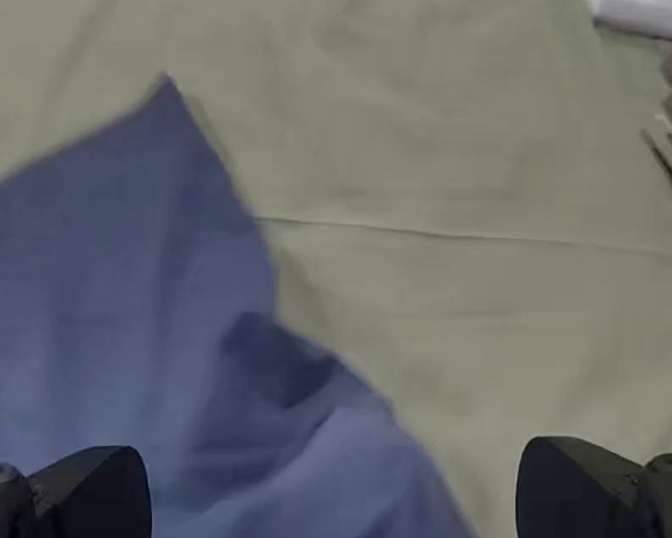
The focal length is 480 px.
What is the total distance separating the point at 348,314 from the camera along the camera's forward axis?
19.5 centimetres

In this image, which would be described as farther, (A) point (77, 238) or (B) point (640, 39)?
(B) point (640, 39)

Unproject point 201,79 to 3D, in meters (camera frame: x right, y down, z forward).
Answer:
(-0.076, -0.105, 0.248)

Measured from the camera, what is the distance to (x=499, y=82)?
23.9cm

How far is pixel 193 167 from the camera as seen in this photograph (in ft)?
0.72

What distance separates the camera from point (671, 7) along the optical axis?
247 millimetres

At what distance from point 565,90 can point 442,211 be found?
0.11 meters

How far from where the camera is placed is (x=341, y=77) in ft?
0.80

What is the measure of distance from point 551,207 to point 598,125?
6.6cm

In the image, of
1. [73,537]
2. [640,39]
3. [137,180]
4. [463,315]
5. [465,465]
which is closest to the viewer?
[73,537]

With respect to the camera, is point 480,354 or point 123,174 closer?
point 480,354

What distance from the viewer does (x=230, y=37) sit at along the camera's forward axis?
0.26 m

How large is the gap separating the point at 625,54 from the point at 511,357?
213 millimetres

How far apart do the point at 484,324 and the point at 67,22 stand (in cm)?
33.5

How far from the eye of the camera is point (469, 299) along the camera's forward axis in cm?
19.5

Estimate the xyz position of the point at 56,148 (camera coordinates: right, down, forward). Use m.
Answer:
(-0.157, -0.065, 0.233)

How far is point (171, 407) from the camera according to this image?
0.597 ft

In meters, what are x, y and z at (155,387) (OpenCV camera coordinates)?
(-0.073, 0.049, 0.185)

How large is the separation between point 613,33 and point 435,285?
218 mm

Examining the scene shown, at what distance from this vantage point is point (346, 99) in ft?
0.78

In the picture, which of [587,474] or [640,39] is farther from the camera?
[640,39]

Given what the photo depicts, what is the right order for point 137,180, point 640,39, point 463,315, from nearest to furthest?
point 463,315
point 137,180
point 640,39

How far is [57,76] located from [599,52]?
1.129ft
